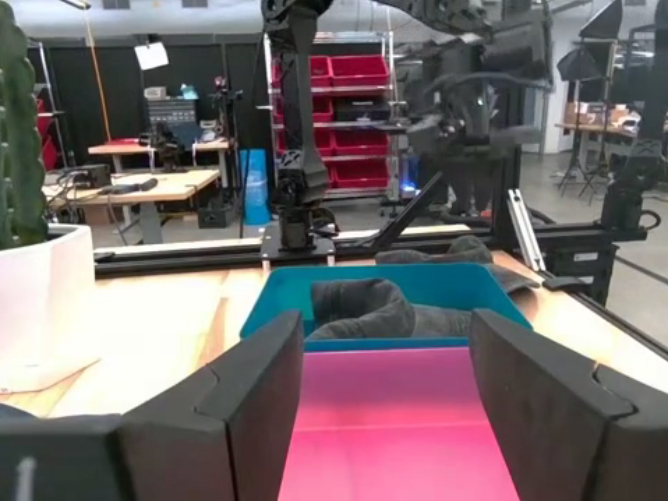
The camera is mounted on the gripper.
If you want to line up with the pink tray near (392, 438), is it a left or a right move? Right
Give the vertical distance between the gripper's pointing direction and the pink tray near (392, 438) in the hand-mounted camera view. Down by 20 centimetres
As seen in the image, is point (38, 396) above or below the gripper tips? Below
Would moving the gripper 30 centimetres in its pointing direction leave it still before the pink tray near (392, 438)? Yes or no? No
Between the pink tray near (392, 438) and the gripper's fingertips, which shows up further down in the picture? The pink tray near (392, 438)
